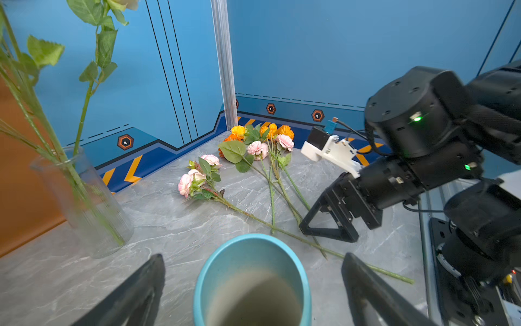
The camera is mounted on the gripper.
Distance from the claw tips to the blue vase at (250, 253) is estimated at 5.1 centimetres.
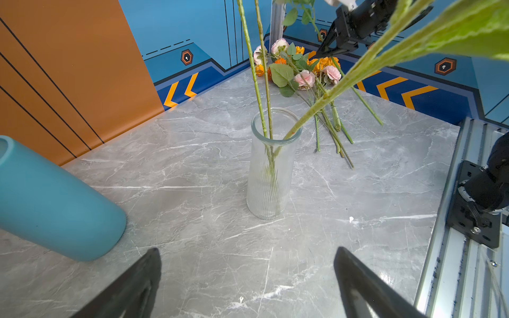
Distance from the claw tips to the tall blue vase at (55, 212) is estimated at 29.2 centimetres.
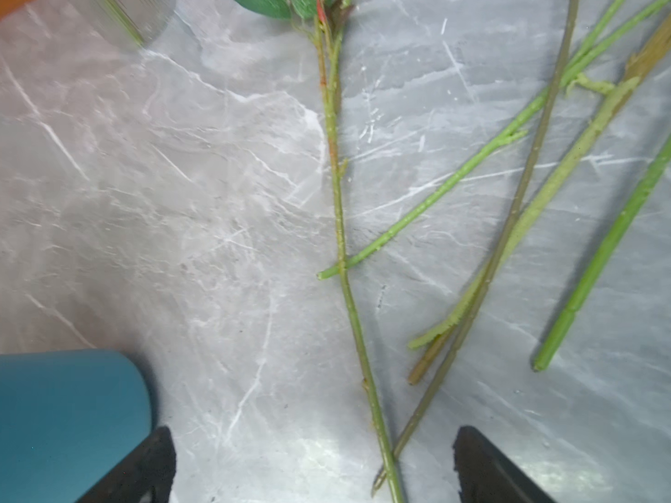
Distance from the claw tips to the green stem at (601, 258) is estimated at 15.4 centimetres.
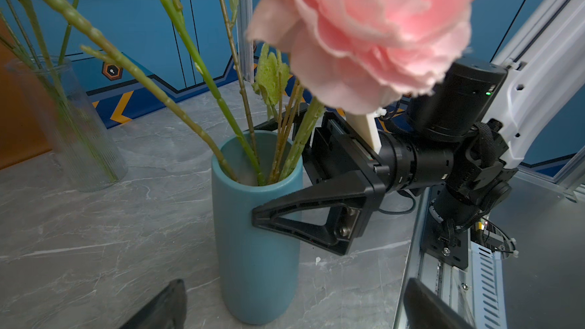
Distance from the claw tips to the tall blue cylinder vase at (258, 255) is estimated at 10.6 centimetres.
